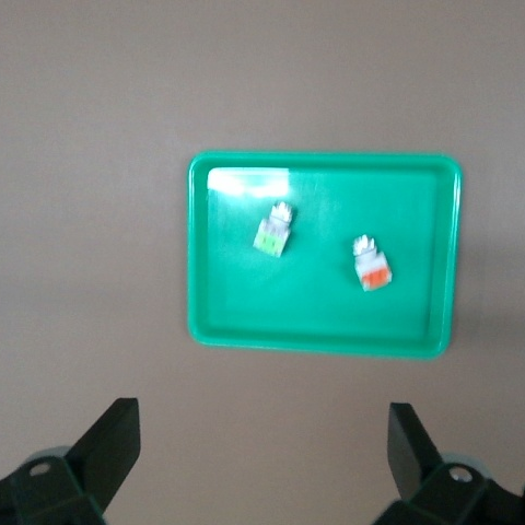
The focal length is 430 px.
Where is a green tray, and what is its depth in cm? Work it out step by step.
Location: (301, 300)
Edges: (188, 252), (455, 256)
Size in pixels = sqrt((455 - 188)^2 + (256 - 252)^2) = 267 px
True size ≈ 33.6 cm
Depth = focal length * true size / size in pixels = 430 * 33.6 / 267 = 54.1 cm
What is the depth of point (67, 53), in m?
0.55
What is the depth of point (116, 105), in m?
0.55
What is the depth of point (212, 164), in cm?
54.0
